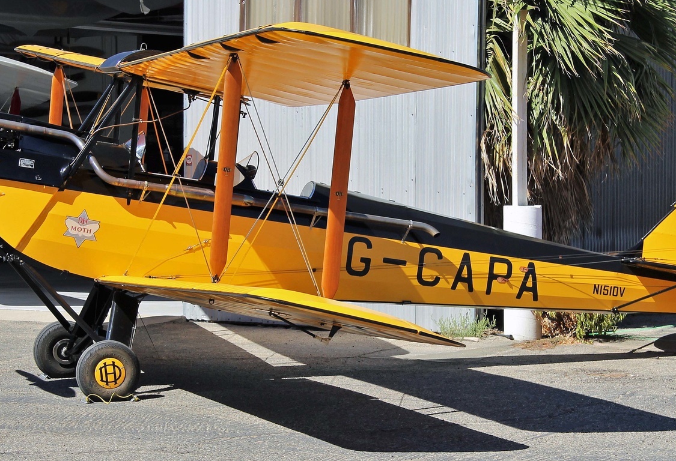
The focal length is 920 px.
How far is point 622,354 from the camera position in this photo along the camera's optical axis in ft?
28.3

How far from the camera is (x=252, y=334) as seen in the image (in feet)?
33.2

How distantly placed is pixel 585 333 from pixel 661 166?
4493 mm

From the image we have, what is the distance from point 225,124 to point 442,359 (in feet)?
12.0

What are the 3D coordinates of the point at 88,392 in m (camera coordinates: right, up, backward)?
(-1.75, -1.13, -6.50)

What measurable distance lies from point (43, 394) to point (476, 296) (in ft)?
11.4

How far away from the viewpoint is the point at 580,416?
620 centimetres

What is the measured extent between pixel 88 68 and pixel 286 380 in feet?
10.4

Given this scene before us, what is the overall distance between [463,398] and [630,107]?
4.23m

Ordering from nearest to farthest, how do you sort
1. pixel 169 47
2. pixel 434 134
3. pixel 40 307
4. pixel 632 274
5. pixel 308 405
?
pixel 308 405 < pixel 632 274 < pixel 434 134 < pixel 40 307 < pixel 169 47

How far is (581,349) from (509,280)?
1.81m

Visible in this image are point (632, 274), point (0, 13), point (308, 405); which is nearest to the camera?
point (308, 405)

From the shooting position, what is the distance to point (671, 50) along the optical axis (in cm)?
991

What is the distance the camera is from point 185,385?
23.9 feet

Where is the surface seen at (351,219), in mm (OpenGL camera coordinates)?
(108, 90, -7448)

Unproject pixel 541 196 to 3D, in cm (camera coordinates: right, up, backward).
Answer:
(220, 37, -990)

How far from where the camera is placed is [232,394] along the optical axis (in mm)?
7040

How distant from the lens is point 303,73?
21.8ft

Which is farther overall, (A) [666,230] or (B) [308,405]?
(A) [666,230]

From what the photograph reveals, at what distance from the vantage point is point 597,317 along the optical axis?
979cm

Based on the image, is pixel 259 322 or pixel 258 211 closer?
pixel 258 211

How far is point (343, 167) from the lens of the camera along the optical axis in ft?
20.8
